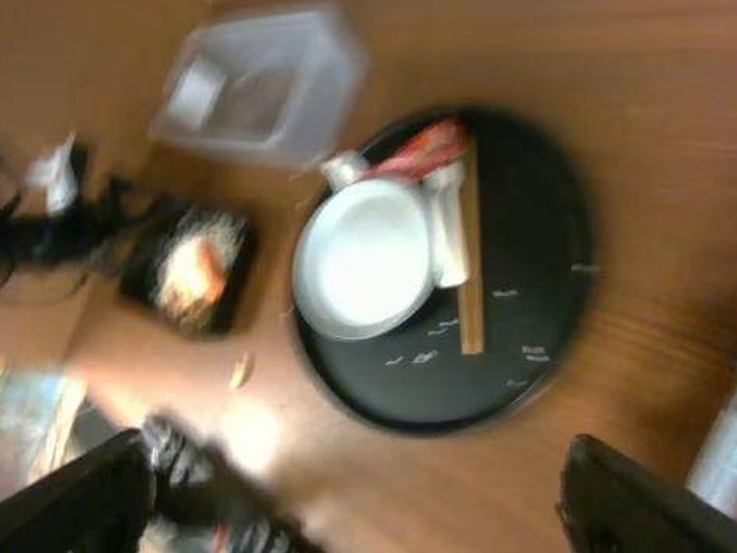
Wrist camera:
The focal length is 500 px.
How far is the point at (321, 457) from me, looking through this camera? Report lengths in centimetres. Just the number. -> 56.3
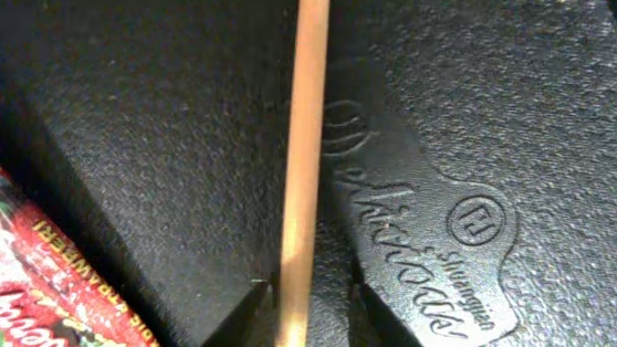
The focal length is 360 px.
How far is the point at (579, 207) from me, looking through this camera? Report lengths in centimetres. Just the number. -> 8.5
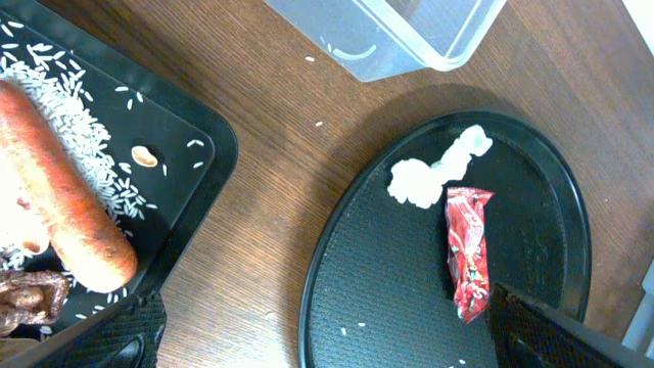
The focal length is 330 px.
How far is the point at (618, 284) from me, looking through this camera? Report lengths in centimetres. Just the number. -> 46.0
